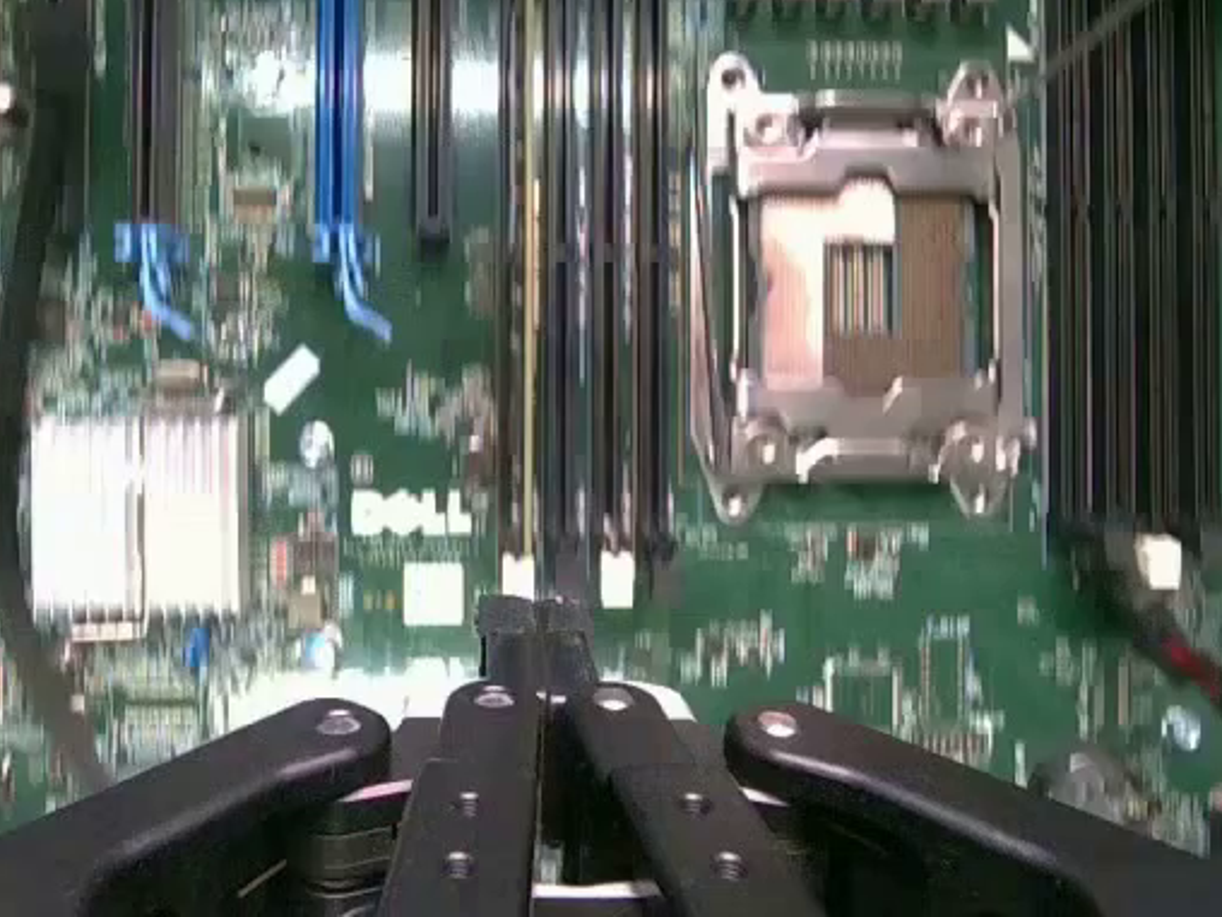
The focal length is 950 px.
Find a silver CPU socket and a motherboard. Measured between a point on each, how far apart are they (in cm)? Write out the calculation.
Silver CPU socket: at (871, 290), depth ≈ 21.1 cm
Motherboard: at (588, 205), depth ≈ 21.0 cm
Gap across the image ≈ 6.6 cm
Depth gap = 21.1 - 21.0 = 0.1 cm
Straight-line distance = √(gap across the image² + depth gap²) = √(6.6² + 0.1²) = 6.6 cm
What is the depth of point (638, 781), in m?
0.091
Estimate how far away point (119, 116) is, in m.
0.210
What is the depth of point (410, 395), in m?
0.210
